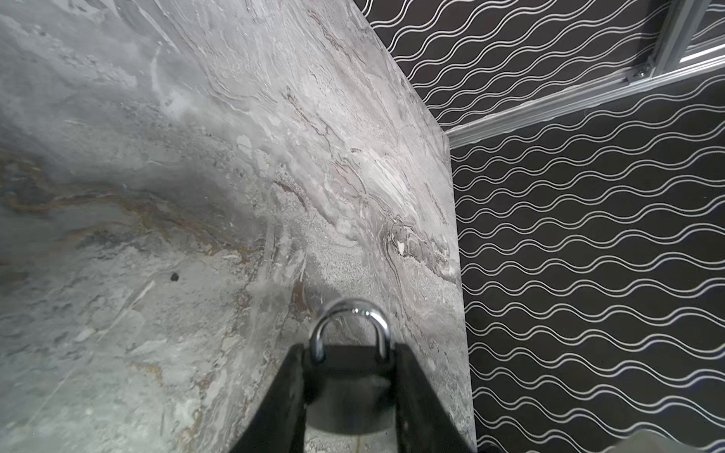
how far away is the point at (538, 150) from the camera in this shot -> About 61.6 centimeters.
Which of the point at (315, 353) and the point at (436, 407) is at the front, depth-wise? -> The point at (436, 407).
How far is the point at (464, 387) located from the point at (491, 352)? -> About 11.3 centimeters.
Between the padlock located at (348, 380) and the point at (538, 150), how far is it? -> About 70.6 centimeters.
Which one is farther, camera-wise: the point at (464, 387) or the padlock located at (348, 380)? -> The point at (464, 387).
